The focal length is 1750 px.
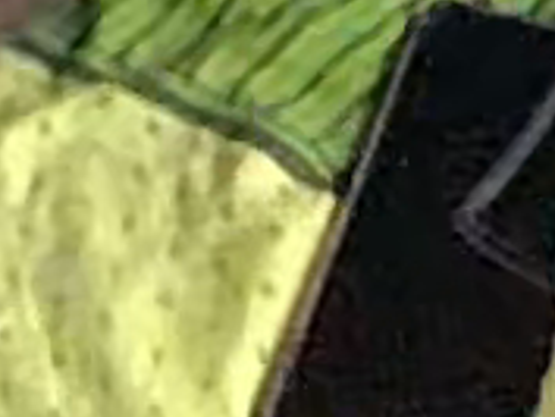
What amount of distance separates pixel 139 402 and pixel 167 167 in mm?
78

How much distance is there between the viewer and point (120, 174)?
538 mm

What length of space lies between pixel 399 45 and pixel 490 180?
56mm

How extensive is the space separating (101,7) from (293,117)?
0.080 metres

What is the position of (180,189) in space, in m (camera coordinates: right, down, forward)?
(-0.029, -0.006, 0.531)

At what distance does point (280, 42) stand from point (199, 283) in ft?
0.288

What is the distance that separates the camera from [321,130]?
1.764 feet

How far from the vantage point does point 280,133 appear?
1.762 ft

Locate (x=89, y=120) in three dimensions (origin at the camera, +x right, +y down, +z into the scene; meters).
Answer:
(-0.057, -0.027, 0.548)

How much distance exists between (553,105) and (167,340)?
5.25 inches

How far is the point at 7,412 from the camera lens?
498 mm

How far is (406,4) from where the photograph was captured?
55.5cm

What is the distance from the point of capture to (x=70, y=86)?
55.9cm

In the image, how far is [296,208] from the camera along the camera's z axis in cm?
52.2

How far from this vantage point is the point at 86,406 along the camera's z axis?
496 millimetres

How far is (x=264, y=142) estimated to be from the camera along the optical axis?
21.11 inches

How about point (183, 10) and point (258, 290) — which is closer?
point (258, 290)

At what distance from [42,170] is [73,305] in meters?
0.050

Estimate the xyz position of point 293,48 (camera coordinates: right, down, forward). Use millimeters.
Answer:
(5, -50, 551)
